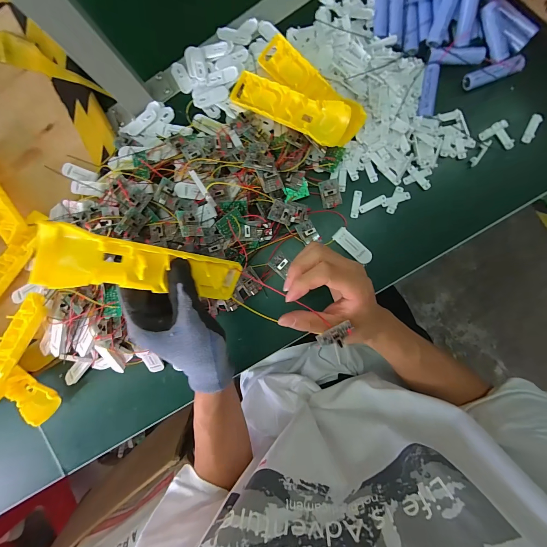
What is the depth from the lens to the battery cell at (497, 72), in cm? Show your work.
Edges: (461, 85), (525, 60)
Real size parallel to the image plane ≈ 8.7 cm
Size in pixels = √((525 − 461)² + (85 − 60)²) = 69 px
Focal length ≈ 280 px
Depth = focal length × real size ÷ size in pixels = 280 × 8.7 ÷ 69 = 35.3 cm
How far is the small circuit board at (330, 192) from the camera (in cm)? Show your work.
Edges: (327, 179), (333, 208)
Real size parallel to the image plane ≈ 3.9 cm
Size in pixels = √((333 − 327)² + (208 − 179)²) = 30 px
Depth = focal length × real size ÷ size in pixels = 280 × 3.9 ÷ 30 = 36.4 cm
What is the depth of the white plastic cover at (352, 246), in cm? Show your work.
Edges: (337, 231), (370, 262)
Real size parallel to the image plane ≈ 6.1 cm
Size in pixels = √((370 − 337)² + (262 − 231)²) = 45 px
Depth = focal length × real size ÷ size in pixels = 280 × 6.1 ÷ 45 = 38.0 cm
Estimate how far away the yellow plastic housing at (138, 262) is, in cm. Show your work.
Edges: (35, 251), (238, 281)
Real size parallel to the image plane ≈ 18.2 cm
Size in pixels = √((238 − 35)² + (281 − 251)²) = 205 px
Depth = focal length × real size ÷ size in pixels = 280 × 18.2 ÷ 205 = 24.9 cm
